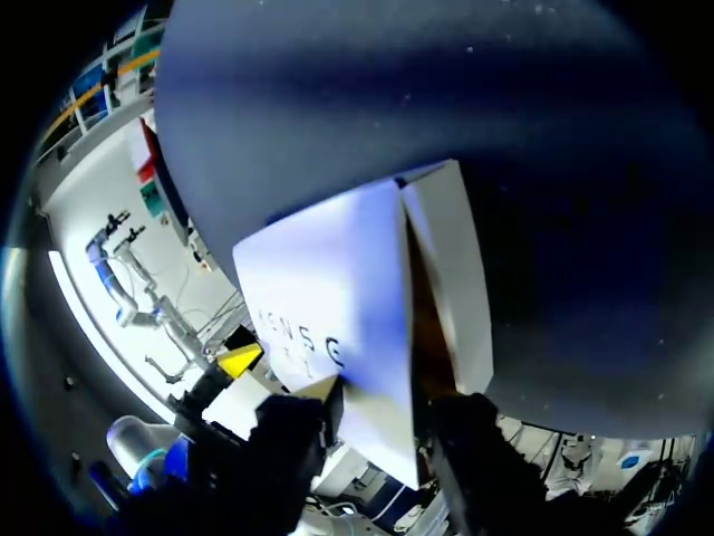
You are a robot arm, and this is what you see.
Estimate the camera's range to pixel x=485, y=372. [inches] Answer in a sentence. Seen from the camera, pixel x=485, y=372 lies at a depth of 4.7 inches.
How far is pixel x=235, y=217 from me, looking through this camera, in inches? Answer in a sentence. The range from the camera to pixel x=235, y=217 is 10.0 inches.
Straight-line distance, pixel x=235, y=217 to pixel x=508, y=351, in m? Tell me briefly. Straight-line distance, pixel x=235, y=217 to pixel x=508, y=351: 0.318 meters.
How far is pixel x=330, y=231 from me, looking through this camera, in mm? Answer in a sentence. Looking through the camera, pixel x=330, y=231 is about 88 millimeters away.
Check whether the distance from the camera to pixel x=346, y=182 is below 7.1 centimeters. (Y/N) N
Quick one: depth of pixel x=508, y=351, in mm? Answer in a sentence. From the lens, pixel x=508, y=351 is about 123 millimeters away.
